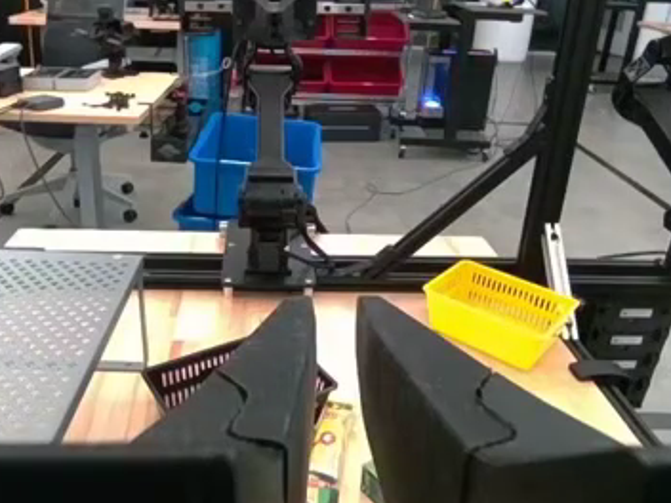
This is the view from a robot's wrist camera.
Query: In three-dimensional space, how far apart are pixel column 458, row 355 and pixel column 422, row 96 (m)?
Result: 3.76 m.
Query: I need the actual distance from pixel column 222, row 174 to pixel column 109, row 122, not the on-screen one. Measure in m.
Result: 0.34 m.
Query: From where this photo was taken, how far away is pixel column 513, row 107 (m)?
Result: 4.22 m.
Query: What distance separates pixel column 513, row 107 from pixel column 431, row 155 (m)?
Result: 0.91 m.
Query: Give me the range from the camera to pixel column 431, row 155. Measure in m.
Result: 3.69 m.
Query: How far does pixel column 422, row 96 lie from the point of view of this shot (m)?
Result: 3.69 m.
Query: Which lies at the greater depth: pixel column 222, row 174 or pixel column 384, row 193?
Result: Pixel column 384, row 193.
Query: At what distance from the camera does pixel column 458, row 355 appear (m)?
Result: 0.08 m.
